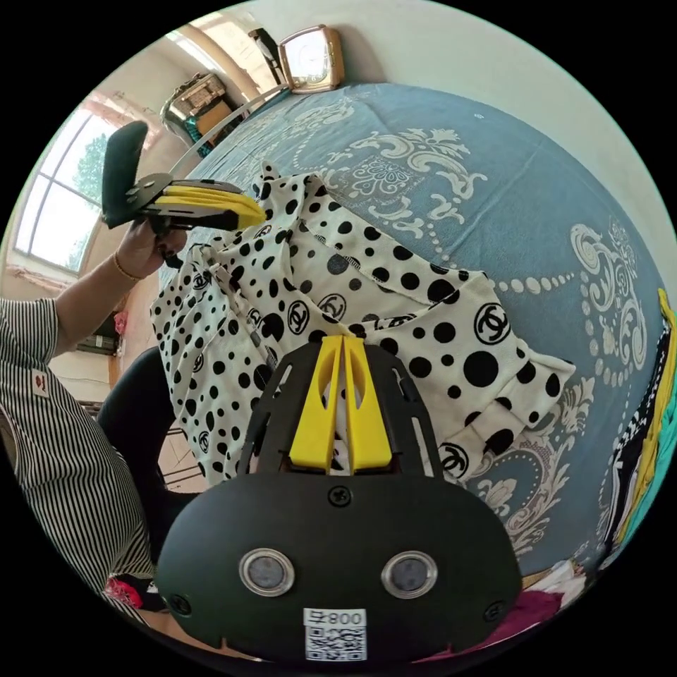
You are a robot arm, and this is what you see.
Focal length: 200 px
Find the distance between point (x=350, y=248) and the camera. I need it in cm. Roughly 29.4 centimeters.
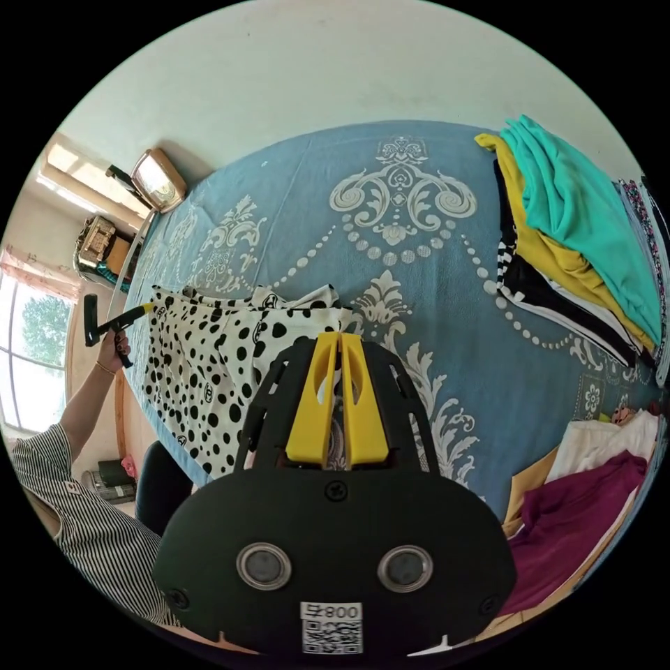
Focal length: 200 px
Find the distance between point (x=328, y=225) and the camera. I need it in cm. Roughly 39.5 centimeters.
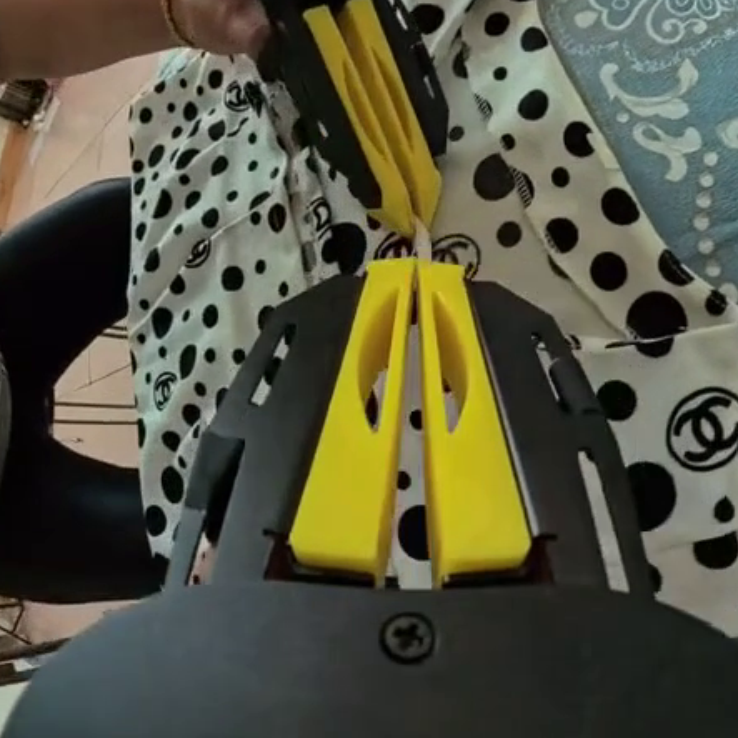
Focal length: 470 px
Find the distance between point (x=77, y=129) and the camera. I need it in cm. Roughly 297.0 centimeters.
